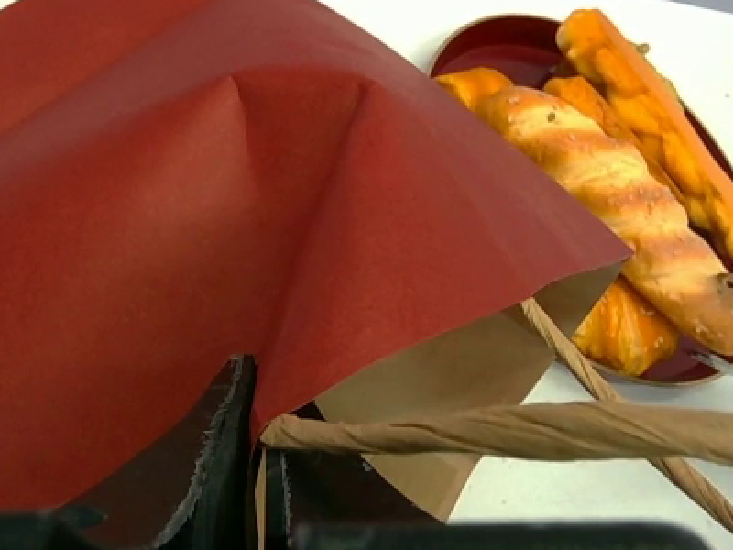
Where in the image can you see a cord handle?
[574,431]

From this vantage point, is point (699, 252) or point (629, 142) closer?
point (699, 252)

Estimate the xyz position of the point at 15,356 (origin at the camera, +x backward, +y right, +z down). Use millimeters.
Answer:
(-198, -101, 23)

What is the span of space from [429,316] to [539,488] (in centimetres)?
31.7

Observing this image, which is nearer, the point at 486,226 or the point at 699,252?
the point at 486,226

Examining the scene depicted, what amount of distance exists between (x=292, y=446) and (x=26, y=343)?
0.135m

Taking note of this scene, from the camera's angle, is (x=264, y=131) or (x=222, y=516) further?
(x=264, y=131)

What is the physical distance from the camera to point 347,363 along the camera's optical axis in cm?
12.5

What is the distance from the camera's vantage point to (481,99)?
459 millimetres

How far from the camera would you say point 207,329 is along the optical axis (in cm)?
19.2

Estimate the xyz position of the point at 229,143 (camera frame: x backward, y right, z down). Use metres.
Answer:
(-0.210, -0.041, -0.039)

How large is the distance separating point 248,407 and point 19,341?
11.9cm

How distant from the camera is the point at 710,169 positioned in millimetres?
526

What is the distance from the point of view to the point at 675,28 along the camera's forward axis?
0.708 metres

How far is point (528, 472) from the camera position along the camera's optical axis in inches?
16.43

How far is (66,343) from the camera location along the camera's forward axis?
0.644ft

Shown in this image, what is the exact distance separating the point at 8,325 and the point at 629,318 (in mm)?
359

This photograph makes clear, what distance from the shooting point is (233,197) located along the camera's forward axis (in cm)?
20.5
